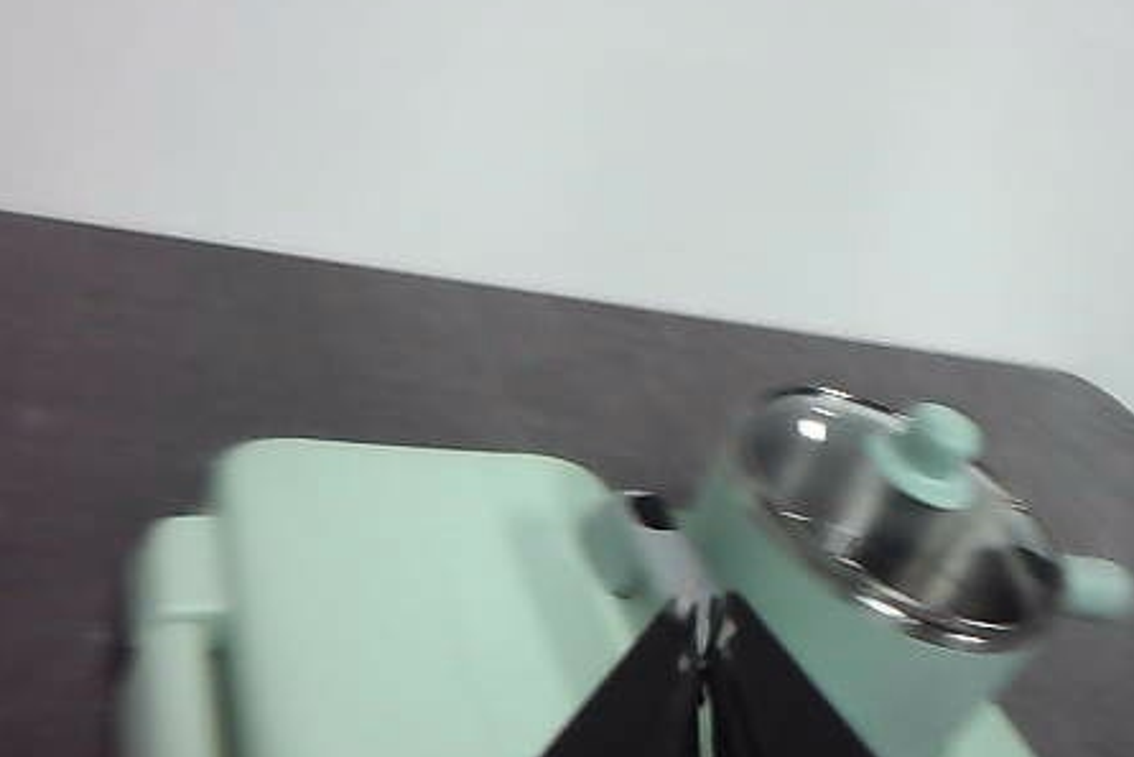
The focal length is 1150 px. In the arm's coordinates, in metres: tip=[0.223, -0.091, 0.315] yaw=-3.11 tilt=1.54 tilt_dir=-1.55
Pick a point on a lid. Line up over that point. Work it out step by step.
Lid: at (875, 493)
Spot straight below the gripper: below the picture
Error right in the picture ≈ 0.121 m
Error up in the picture ≈ 0.316 m
Picture right, in the arm's axes = (cos(yaw), sin(yaw)) = (cos(-3.11), sin(-3.11)) = (-1.000, -0.032)
Picture up, in the arm's axes = (-sin(yaw), cos(yaw)) = (0.032, -1.000)
Move = error right * picture right + error up * picture up = 0.121 * (-1.000, -0.032) + 0.316 * (0.032, -1.000) = (-0.111, -0.320) m
New position = tip + move = (0.223, -0.091) + (-0.111, -0.320) = (0.112, -0.411) m
Distance to move = sqrt((-0.111)^2 + (-0.320)^2) = 0.339 m
Lined up before the move (within 0.02 m)? 0.339 >= 0.02, so no
